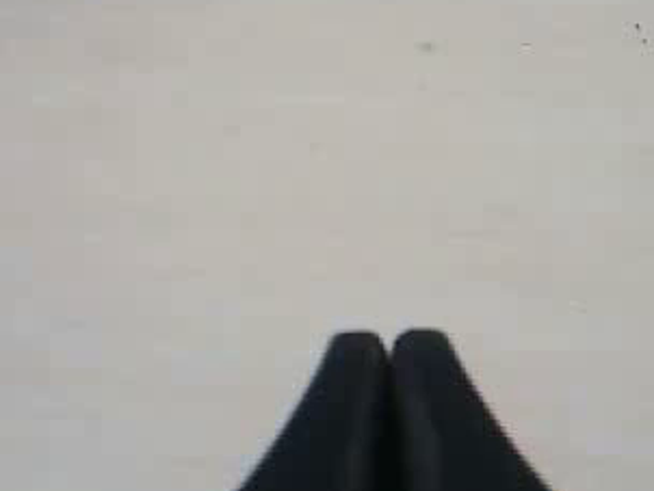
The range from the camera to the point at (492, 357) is 13.7 in.
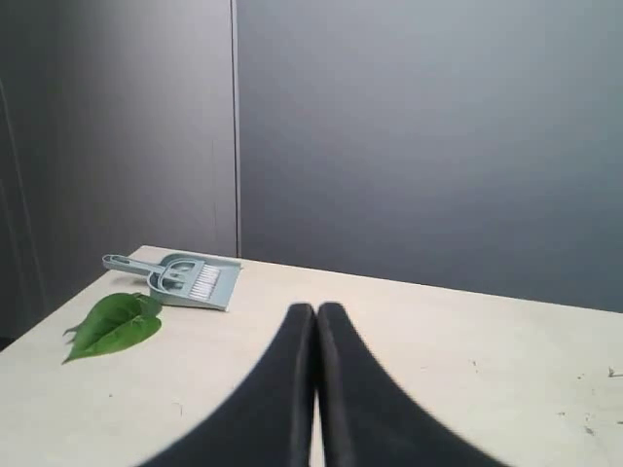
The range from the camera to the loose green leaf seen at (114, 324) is 22.1 in.
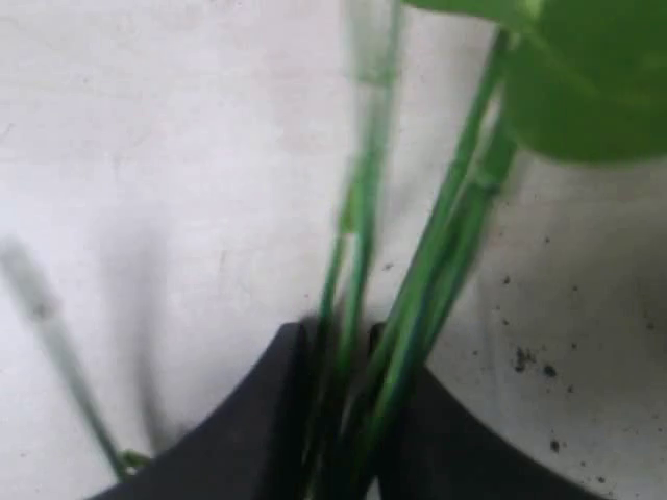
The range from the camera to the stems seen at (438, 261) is 4.9 in.
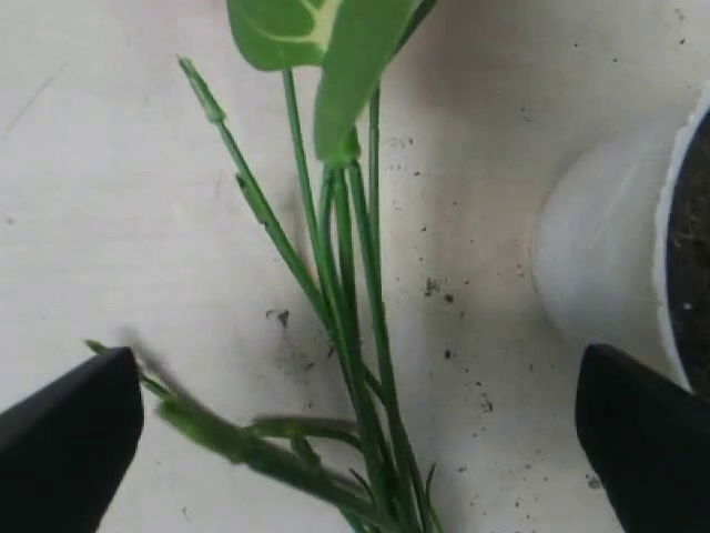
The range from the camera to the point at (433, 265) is 7.7 in.
